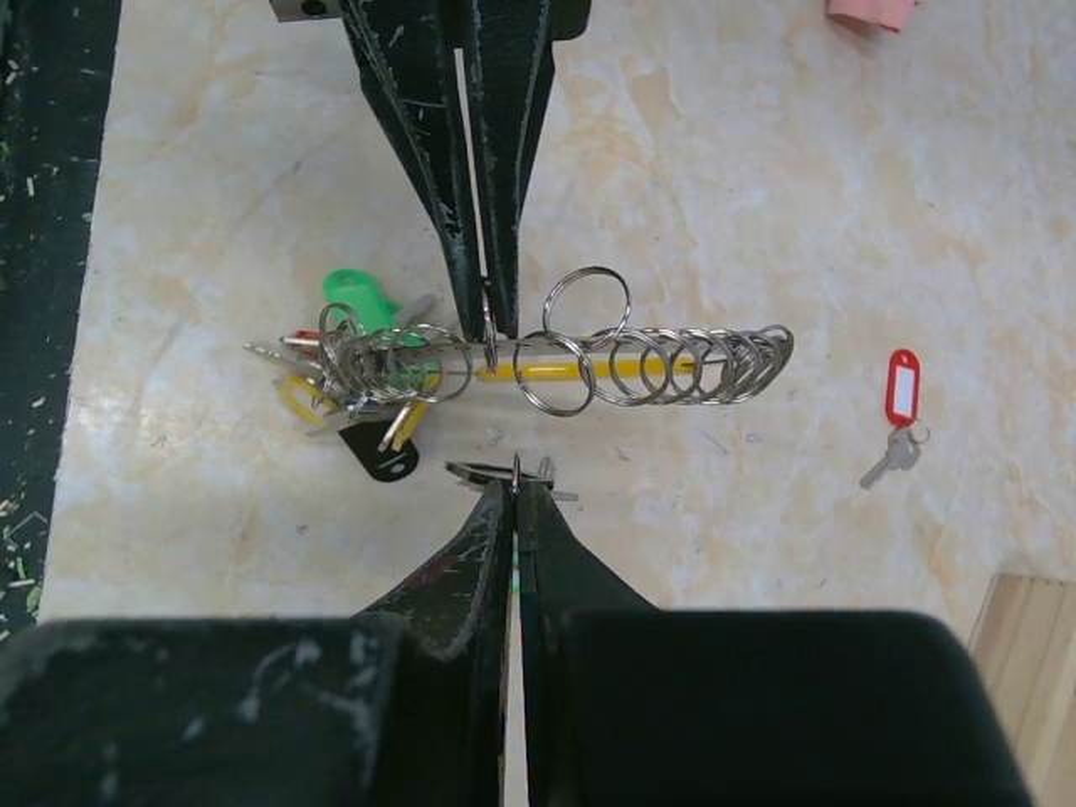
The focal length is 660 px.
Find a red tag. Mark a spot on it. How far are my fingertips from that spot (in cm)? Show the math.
Where the fingertips would meet: pixel (521, 498), depth ≈ 14.9 cm
Red tag: pixel (901, 390), depth ≈ 39.4 cm
Ahead = object depth − fingertip depth = 39.4 − 14.9 = 24.5 cm
Right of the fingertips ≈ 22.3 cm
Down from the fingertips ≈ -3.1 cm
Distance = √(ahead² + right² + down²) = √(24.5² + 22.3² + (-3.1)²) = 33.3 cm
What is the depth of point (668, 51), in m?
0.356
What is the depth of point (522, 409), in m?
0.304
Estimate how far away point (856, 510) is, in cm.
37.6
